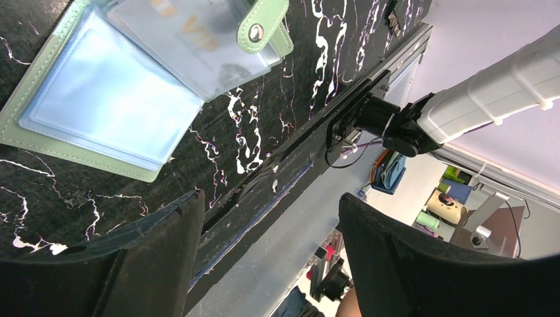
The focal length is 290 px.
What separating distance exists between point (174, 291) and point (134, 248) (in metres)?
0.040

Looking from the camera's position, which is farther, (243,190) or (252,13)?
(243,190)

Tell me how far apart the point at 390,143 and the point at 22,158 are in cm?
46.1

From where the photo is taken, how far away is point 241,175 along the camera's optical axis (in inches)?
12.95

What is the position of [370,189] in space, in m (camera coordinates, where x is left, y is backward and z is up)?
(-0.350, -1.047, -0.103)

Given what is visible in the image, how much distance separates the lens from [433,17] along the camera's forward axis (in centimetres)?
60.4

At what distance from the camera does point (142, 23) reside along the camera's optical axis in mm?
146

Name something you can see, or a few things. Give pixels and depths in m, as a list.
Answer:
- holder [100,106]: 0.161 m

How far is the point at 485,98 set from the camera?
0.328m

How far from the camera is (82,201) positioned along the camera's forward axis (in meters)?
0.191

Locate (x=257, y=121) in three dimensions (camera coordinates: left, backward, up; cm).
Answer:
(1.8, -30.3, 4.2)

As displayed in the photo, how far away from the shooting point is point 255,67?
0.197 m

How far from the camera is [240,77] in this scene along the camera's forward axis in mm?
203

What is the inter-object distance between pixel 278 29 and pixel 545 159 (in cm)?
75.3

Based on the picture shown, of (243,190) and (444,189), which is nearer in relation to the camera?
(243,190)

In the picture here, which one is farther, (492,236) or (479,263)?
(492,236)

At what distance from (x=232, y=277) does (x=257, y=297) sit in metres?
0.189

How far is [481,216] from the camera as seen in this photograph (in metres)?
0.826
